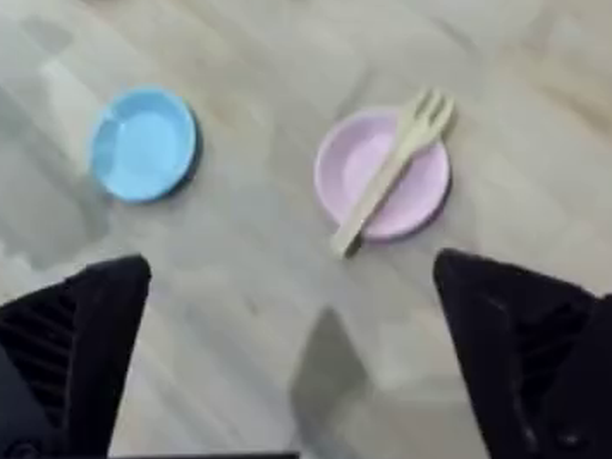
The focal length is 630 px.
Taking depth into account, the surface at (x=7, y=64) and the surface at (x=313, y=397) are three hundred thirty-six millimetres apart.
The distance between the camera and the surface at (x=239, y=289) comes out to three hundred ninety-five millimetres.
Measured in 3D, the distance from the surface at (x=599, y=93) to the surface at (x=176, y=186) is two hundred sixty-three millimetres.
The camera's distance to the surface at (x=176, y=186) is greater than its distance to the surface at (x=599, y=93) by fifty-seven millimetres.
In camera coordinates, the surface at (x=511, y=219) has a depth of three hundred sixty millimetres.
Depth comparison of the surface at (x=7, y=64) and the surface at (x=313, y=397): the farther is the surface at (x=7, y=64).
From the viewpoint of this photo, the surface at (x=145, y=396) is four hundred millimetres away.
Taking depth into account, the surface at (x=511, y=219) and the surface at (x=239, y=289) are one hundred sixty-eight millimetres apart.
